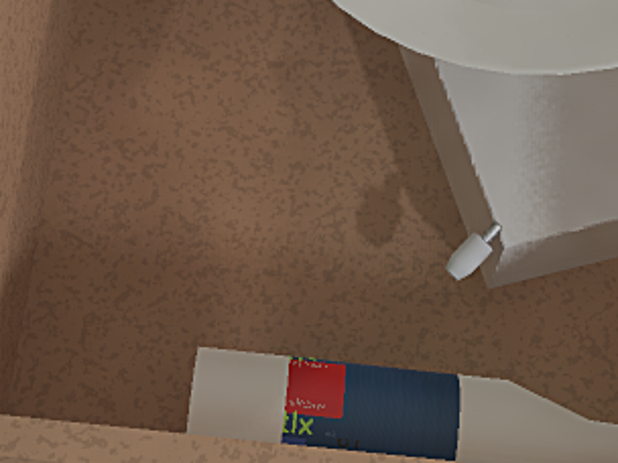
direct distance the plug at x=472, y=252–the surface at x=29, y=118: 8 in
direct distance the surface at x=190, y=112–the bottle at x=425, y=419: 9 in
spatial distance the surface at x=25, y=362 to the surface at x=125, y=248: 3 in
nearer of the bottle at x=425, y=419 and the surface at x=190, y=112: the bottle at x=425, y=419
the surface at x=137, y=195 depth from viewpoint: 33 in
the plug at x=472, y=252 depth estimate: 31 in
